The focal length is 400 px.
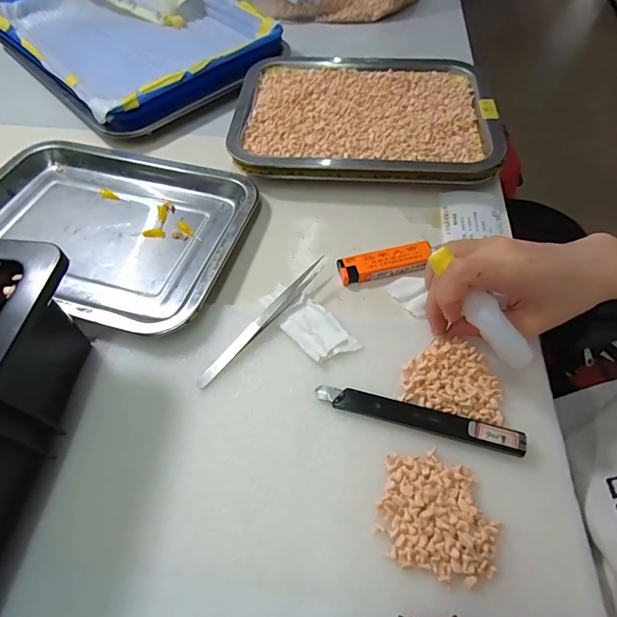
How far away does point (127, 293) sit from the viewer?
323mm

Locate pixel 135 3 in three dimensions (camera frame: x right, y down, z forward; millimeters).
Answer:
(-231, -408, 533)

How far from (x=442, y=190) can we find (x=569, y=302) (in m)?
0.171

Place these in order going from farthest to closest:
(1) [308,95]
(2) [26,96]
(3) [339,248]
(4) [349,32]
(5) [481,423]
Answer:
1. (4) [349,32]
2. (2) [26,96]
3. (1) [308,95]
4. (3) [339,248]
5. (5) [481,423]

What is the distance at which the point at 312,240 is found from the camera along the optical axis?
362 mm

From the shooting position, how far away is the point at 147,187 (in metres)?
0.395

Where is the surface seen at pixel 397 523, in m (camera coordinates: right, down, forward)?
(0.052, 0.125, 0.231)

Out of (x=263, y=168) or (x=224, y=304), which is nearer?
(x=224, y=304)

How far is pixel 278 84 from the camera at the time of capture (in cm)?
43.9

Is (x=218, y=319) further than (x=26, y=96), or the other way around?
(x=26, y=96)

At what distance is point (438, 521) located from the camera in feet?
0.740

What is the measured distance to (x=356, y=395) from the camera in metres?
0.272

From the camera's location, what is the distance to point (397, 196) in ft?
1.238

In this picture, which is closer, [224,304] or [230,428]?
[230,428]

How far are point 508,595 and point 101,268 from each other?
0.365 m

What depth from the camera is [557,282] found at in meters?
0.242

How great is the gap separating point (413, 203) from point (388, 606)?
31.2 centimetres

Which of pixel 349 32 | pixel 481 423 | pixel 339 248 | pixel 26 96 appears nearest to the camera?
pixel 481 423

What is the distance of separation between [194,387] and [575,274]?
260 millimetres

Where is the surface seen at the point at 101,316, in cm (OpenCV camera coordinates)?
(-15.4, 0.6, 29.6)

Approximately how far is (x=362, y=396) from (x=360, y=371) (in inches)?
0.79

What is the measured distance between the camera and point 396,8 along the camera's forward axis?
0.560m

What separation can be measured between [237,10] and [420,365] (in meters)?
0.509
